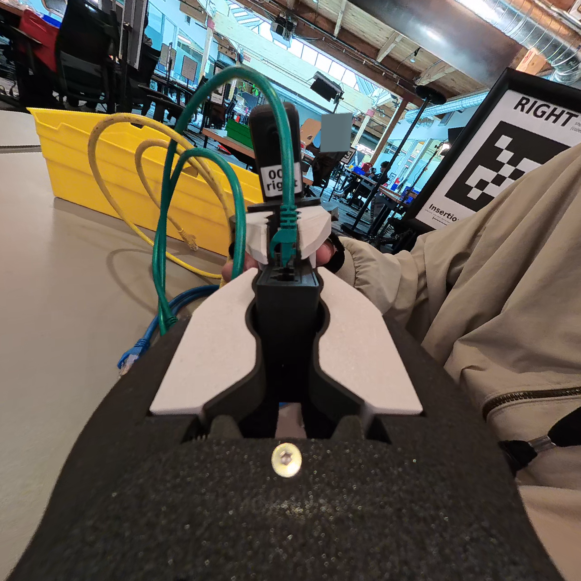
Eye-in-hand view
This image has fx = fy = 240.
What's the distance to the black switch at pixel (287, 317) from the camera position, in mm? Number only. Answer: 93
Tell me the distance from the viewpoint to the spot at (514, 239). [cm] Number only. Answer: 28.6
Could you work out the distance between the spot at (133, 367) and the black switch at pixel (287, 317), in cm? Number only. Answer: 5.1
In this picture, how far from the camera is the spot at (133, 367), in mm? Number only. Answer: 73
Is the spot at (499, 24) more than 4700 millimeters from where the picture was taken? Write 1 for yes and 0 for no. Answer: 0
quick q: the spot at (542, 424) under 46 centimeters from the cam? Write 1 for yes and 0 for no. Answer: 1
